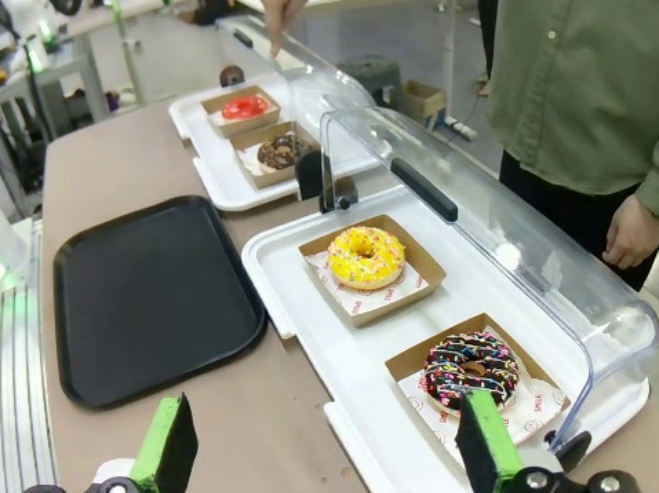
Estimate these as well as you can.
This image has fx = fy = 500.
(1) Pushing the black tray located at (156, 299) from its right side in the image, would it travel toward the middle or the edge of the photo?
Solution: The edge.
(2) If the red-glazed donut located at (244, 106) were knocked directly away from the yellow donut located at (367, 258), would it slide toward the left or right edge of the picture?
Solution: Left.
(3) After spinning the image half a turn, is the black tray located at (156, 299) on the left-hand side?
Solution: No.
